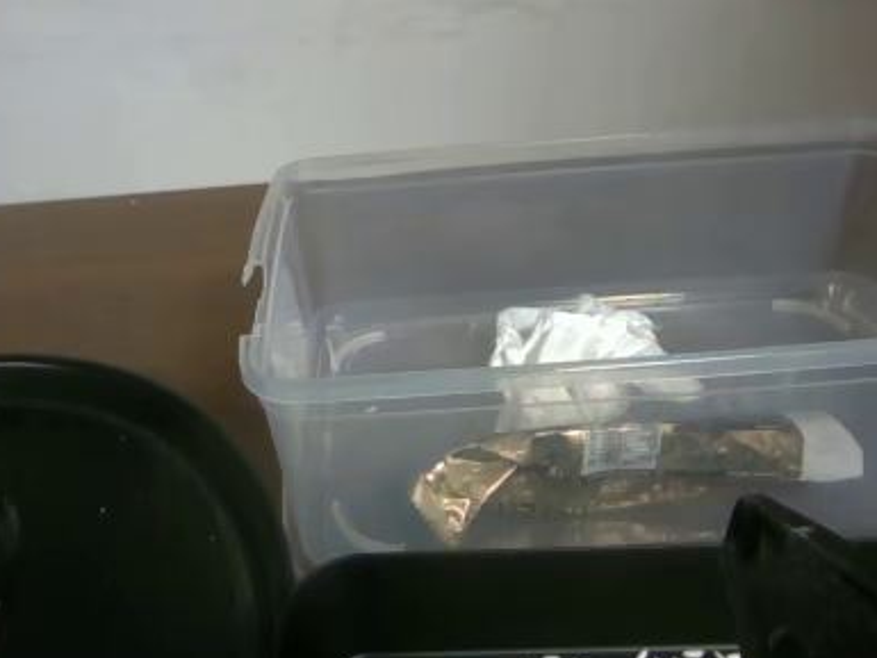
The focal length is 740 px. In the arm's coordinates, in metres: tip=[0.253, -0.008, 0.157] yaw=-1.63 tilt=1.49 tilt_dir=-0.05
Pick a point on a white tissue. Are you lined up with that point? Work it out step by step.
White tissue: pixel (595, 331)
Going straight down, the gripper lands: below the picture
Error right in the picture ≈ 0.093 m
Error up in the picture ≈ 0.209 m
Picture right, in the arm's axes = (cos(yaw), sin(yaw)) = (cos(-1.63), sin(-1.63)) = (-0.059, -0.998)
Picture up, in the arm's axes = (-sin(yaw), cos(yaw)) = (0.998, -0.059)
Move = error right · picture right + error up · picture up = 0.093 · (-0.059, -0.998) + 0.209 · (0.998, -0.059) = (0.203, -0.105) m
Target = tip + move = (0.253, -0.008) + (0.203, -0.105) = (0.456, -0.113) m
Length of the move = √(0.203² + (-0.105)²) = 0.229 m
Lined up (within 0.02 m)? 0.229 ≥ 0.02, so no
